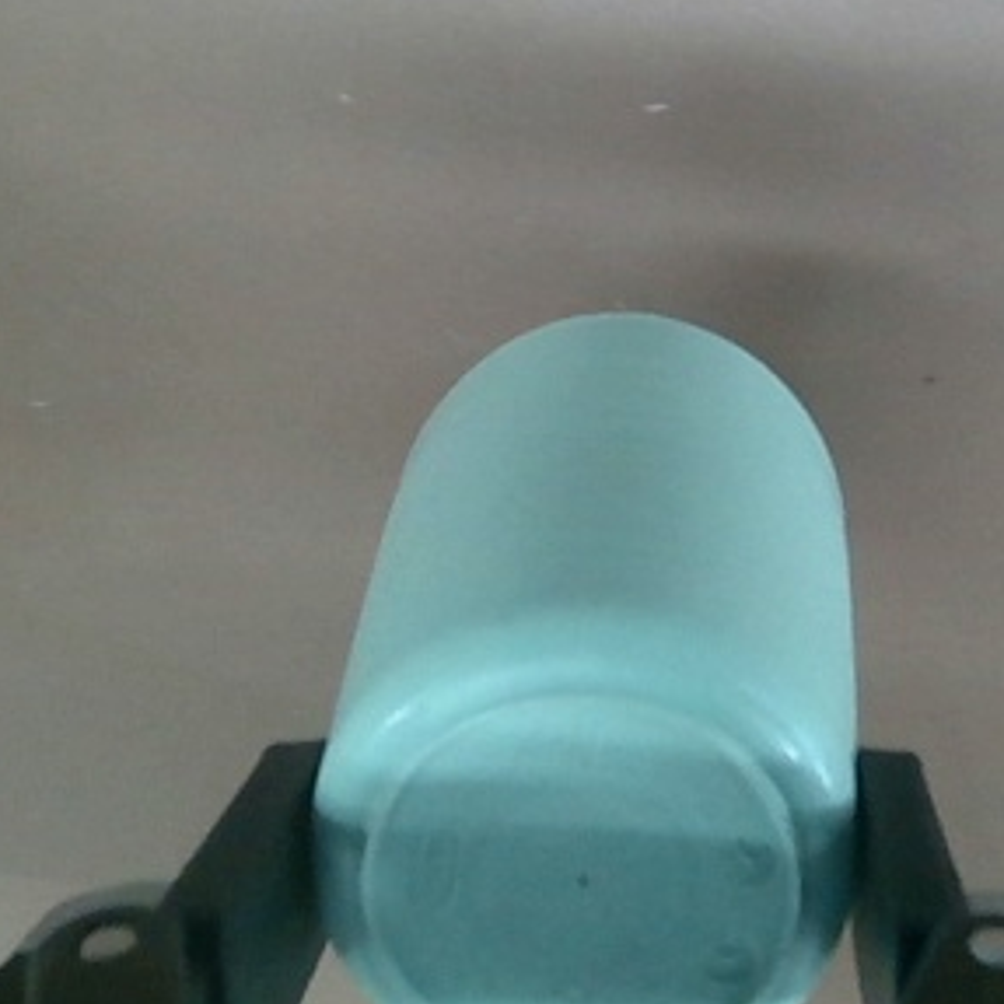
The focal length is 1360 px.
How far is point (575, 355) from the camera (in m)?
0.199
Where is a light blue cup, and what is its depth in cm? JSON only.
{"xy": [585, 788], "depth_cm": 13.5}
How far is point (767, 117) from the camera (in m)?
0.377
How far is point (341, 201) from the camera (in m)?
0.390
